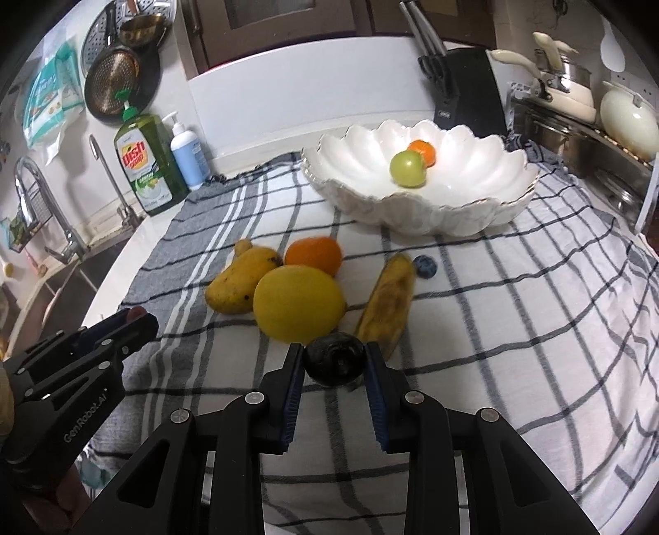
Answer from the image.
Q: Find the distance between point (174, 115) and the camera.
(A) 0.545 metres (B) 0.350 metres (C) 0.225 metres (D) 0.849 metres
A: (B)
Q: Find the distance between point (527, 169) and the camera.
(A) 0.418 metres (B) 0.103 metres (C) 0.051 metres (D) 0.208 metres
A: (D)
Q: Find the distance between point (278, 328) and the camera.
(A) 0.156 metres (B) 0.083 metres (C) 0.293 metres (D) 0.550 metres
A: (A)
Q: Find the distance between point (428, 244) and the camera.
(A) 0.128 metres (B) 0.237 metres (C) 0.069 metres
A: (B)
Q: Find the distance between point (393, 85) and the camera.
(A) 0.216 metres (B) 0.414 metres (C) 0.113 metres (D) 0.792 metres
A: (B)
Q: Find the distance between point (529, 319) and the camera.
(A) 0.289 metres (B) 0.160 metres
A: (B)
